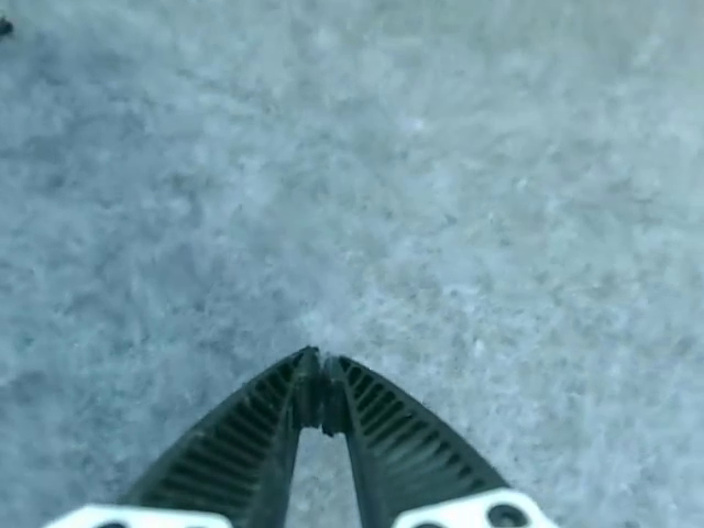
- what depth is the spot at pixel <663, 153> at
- approximately 0.165 meters
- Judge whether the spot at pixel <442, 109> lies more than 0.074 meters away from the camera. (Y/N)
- Y
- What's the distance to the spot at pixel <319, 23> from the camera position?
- approximately 0.162 meters
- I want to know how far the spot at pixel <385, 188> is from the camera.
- approximately 0.152 meters
